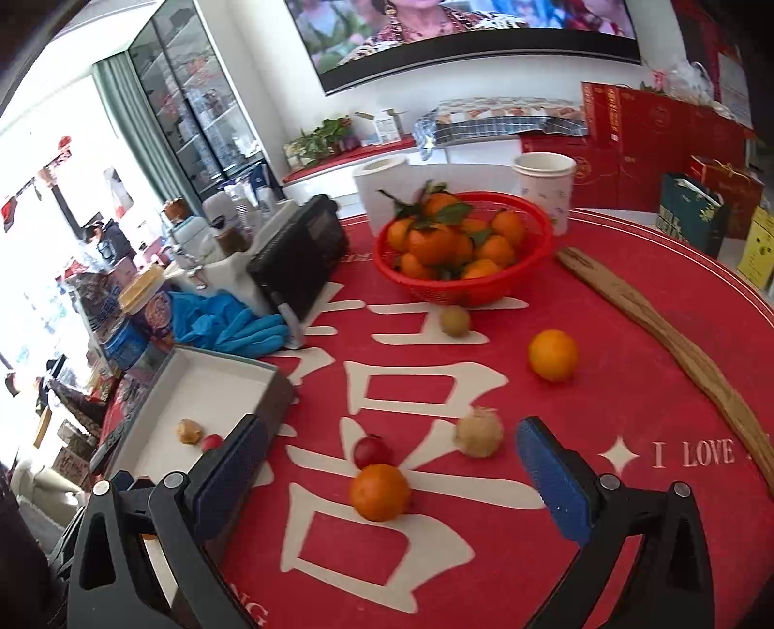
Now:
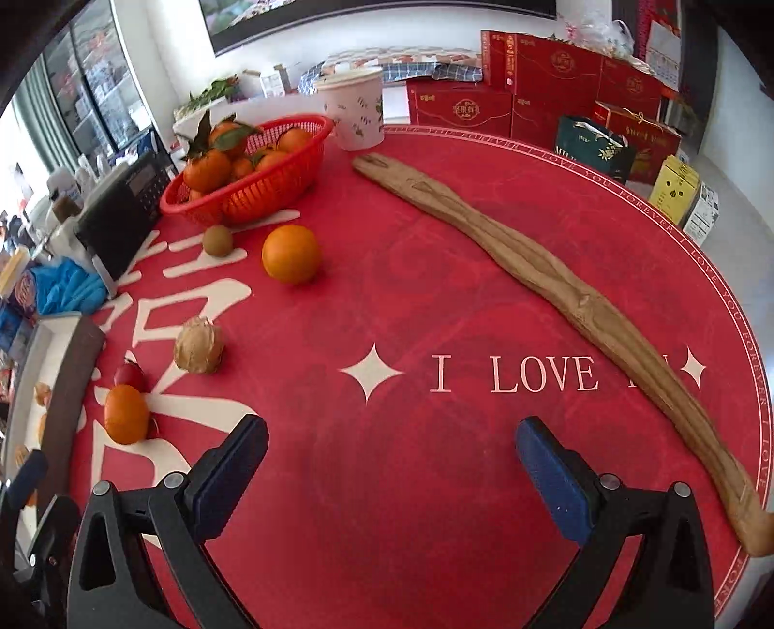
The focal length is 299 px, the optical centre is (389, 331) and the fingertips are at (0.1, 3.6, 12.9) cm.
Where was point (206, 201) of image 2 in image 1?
[459, 285]
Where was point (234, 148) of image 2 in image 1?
[458, 223]
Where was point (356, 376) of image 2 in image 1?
[610, 459]
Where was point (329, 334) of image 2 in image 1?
[587, 426]
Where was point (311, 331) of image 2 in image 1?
[573, 422]
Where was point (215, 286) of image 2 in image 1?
[460, 368]
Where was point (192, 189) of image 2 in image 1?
[409, 257]
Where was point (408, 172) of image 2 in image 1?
[608, 274]
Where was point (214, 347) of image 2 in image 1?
[501, 436]
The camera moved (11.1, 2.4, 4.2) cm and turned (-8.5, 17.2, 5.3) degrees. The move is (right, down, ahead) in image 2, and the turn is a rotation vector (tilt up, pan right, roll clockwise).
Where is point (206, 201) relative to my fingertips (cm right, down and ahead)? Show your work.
Same point in image 1: (459, 285)
Lens distortion: too large to triangulate
Depth ≈ 16.3 cm
Right of the camera ≈ -12.6 cm
Down from the camera ≈ -8.9 cm
From the fingertips = (right, down, depth) − fingertips = (-12.6, -8.9, 16.3) − (0.1, 3.6, 12.9) = (-12.7, -12.5, 3.4) cm
Between the fingers? no
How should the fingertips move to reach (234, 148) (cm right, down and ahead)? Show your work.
Same point in image 1: (458, 223)
Lens distortion: too large to triangulate
Depth ≈ 20.1 cm
Right of the camera ≈ -13.7 cm
Down from the camera ≈ -16.2 cm
From the fingertips = (right, down, depth) − fingertips = (-13.7, -16.2, 20.1) − (0.1, 3.6, 12.9) = (-13.8, -19.8, 7.2) cm
Between the fingers? no
